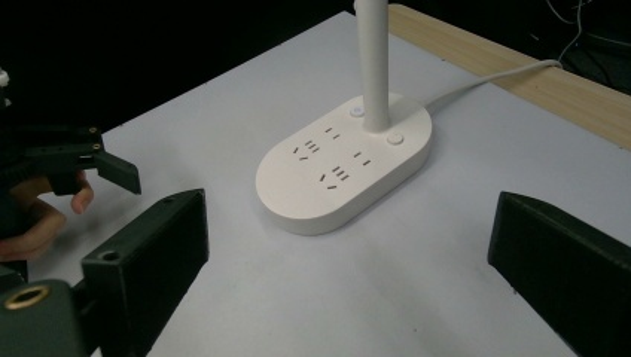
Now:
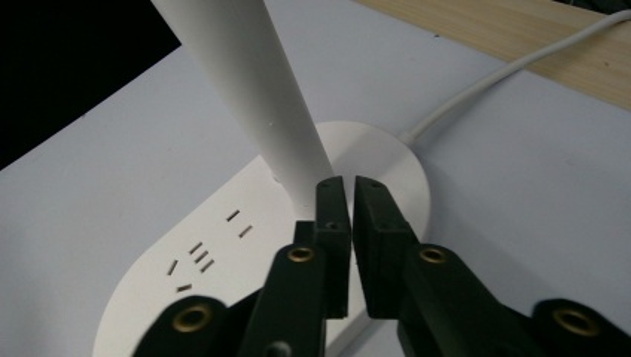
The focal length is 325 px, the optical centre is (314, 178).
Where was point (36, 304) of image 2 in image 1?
[192, 178]
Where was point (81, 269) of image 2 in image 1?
[219, 163]
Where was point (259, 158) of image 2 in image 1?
[342, 106]
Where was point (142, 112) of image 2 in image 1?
[248, 83]
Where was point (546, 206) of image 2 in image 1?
[490, 143]
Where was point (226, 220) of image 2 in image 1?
[325, 132]
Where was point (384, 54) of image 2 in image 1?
[411, 66]
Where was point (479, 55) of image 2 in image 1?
[466, 72]
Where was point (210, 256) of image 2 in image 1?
[317, 146]
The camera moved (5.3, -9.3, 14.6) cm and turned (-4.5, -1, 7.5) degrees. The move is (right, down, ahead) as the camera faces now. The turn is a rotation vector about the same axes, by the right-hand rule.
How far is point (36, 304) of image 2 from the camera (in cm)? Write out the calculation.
In image 1: (192, 178)
Lens distortion: small
With the camera's turn undone = (192, 178) rotated by (4.5, 1, -7.5) degrees = (198, 168)
Shift in x = 198 − 36 = 162 px
Pixels from centre = 198 − 314 = -116 px
Depth = (focal length × move right − pixels from centre × move ahead) ÷ shift = (325 × 5.3 − (-116) × 14.6) ÷ 162 = (1722.5 − (-1693.6)) ÷ 162 = 3416.1 ÷ 162 = 21.1 cm
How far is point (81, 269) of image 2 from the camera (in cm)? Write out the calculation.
In image 1: (219, 163)
Lens distortion: small
With the camera's turn undone = (219, 163) rotated by (4.5, 1, -7.5) degrees = (222, 150)
Shift in x = 222 − 81 = 141 px
Pixels from centre = 222 − 314 = -92 px
Depth = (focal length × move right − pixels from centre × move ahead) ÷ shift = (325 × 5.3 − (-92) × 14.6) ÷ 141 = (1722.5 − (-1343.2)) ÷ 141 = 3065.7 ÷ 141 = 21.7 cm
